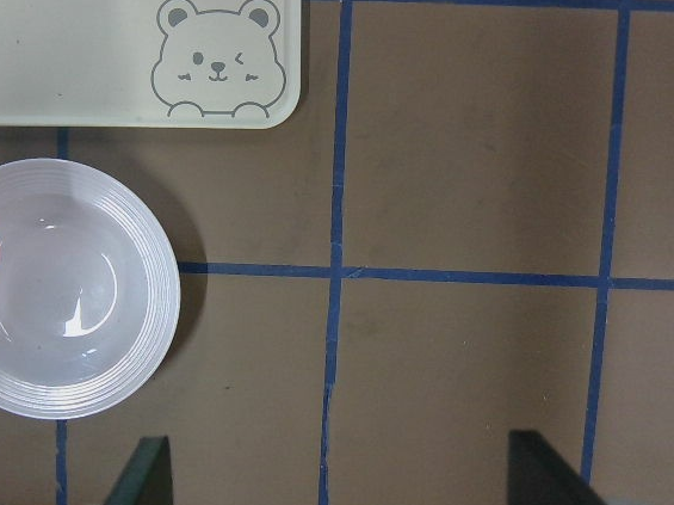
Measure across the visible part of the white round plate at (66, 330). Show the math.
Physical size ≈ 22.2 cm
Edges: (16, 413), (97, 171)
Size in pixels = √((97 − 16)² + (413 − 171)²) = 255 px
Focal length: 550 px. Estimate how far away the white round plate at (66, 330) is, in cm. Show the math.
Distance = focal length × physical size ÷ size in pixels = 550 × 22.2 ÷ 255 = 47.9 cm
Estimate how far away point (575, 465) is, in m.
0.51
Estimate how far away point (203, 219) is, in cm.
49.2
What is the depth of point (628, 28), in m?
0.47
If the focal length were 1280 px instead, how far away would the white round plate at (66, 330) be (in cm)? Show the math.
Distance = focal length × physical size ÷ size in pixels = 1280 × 22.2 ÷ 255 = 111.4 cm
